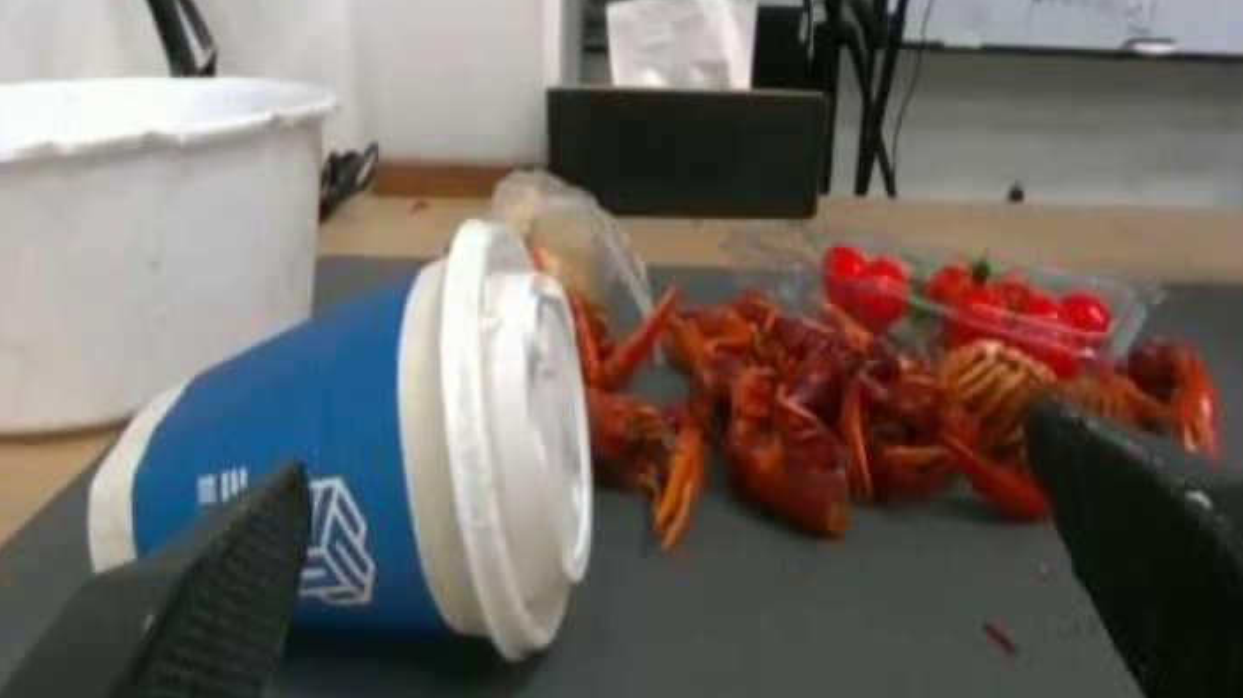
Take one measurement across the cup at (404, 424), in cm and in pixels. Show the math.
True size: about 12.2 cm
Endpoints: (175, 386), (589, 456)
Apparent size = sqrt((589 - 175)^2 + (456 - 386)^2) = 420 px
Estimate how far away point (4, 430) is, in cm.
33.8
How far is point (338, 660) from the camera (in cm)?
23.3
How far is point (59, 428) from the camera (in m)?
0.343
